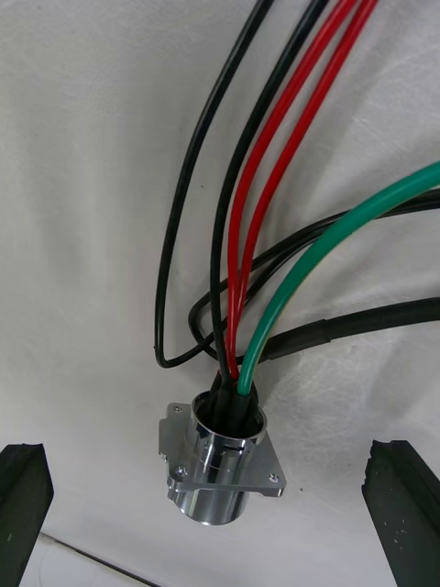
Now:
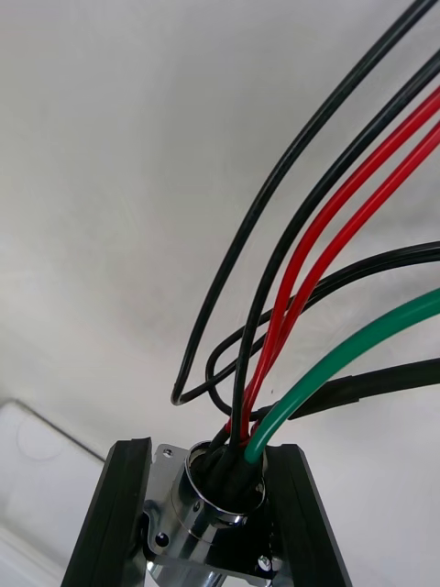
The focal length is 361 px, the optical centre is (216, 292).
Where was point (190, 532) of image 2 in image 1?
moved
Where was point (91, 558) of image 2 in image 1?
on the gripper
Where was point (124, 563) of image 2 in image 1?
on the gripper
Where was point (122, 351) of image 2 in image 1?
[121, 473]
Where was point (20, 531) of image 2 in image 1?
out of view
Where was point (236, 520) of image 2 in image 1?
moved
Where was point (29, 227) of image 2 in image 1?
out of view
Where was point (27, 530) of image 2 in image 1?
out of view
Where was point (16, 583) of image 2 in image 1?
out of view
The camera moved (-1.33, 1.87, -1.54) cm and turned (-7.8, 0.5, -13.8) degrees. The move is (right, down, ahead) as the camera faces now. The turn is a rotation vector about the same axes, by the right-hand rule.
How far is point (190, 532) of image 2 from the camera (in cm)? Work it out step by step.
Match in image 1: it moved, so can't triangulate
Estimated depth ≈ 8.3 cm
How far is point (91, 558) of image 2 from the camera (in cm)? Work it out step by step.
Match in image 1: it moves with the camera, so can't triangulate
Estimated depth ≈ 6.4 cm
